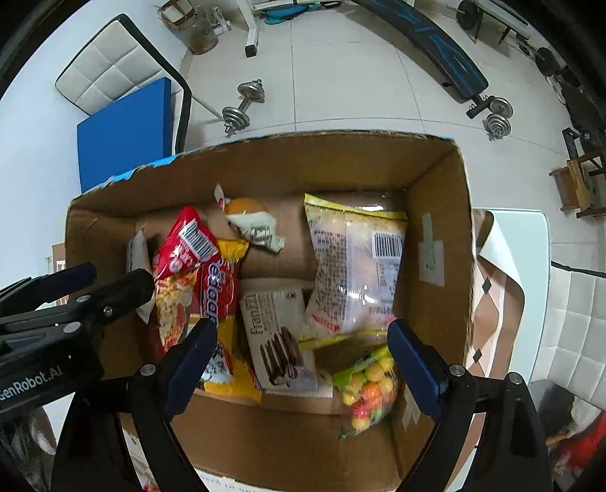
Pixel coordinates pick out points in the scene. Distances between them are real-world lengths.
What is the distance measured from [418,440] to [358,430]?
0.066 m

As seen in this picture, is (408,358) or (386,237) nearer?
(408,358)

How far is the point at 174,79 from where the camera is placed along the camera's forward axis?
544 millimetres

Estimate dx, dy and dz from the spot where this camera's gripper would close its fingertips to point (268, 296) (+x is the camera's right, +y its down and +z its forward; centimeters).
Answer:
(-2.9, -0.2, 7.0)

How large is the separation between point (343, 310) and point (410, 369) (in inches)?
3.44

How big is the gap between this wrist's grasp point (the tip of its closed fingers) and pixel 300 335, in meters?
0.063

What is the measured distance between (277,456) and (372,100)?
1252mm

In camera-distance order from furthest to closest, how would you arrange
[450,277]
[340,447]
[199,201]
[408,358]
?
[199,201], [340,447], [450,277], [408,358]

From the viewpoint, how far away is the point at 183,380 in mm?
71

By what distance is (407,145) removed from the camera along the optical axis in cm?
11.0

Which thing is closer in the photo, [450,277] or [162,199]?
[450,277]

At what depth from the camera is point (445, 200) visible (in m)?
0.125

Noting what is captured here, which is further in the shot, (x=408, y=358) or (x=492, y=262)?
(x=492, y=262)

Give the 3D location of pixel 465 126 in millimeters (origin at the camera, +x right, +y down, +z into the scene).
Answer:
(841, -669, 836)

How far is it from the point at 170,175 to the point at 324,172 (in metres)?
0.111

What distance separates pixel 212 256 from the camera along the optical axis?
20.5 cm

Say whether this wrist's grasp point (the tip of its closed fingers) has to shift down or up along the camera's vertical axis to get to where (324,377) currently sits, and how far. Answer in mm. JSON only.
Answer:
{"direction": "down", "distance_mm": 73}

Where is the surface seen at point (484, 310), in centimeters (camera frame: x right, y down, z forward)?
(20.8, 6.1, 20.0)

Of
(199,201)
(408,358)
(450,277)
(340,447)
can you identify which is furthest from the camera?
(199,201)

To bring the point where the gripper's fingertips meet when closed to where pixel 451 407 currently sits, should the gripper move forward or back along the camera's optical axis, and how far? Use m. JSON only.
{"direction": "back", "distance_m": 0.080}

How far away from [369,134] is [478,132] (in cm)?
129.2

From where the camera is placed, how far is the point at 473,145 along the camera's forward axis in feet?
2.746

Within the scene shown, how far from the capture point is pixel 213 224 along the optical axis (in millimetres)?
238

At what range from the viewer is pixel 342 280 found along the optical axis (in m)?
0.168

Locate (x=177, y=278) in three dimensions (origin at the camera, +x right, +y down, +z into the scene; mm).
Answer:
(-123, 21, 209)

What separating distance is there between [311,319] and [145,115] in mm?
761

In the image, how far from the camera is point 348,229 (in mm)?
173
